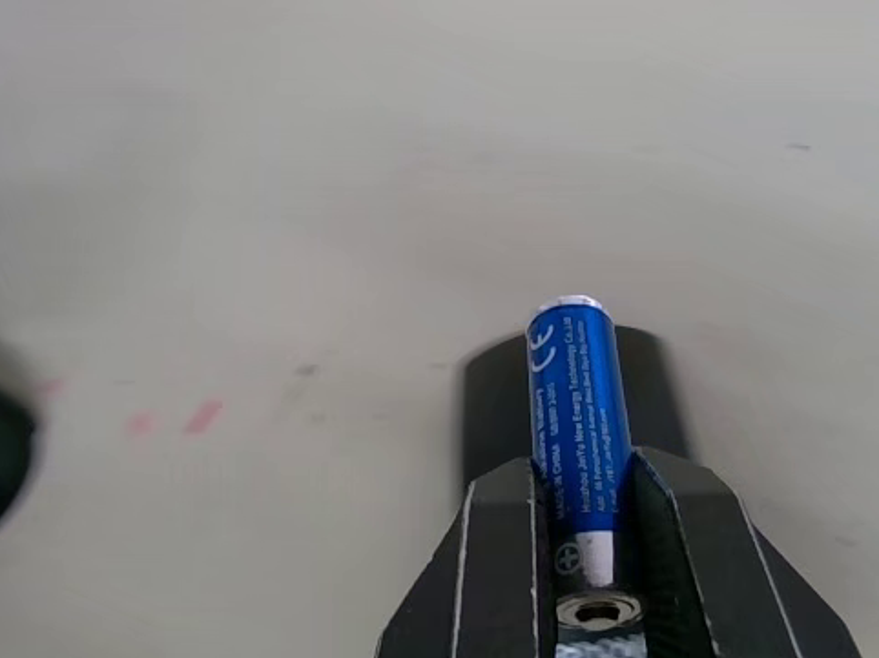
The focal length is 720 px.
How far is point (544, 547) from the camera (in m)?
0.076
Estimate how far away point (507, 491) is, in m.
0.084
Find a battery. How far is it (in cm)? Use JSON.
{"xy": [580, 436], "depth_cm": 9.7}
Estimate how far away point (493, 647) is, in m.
0.062
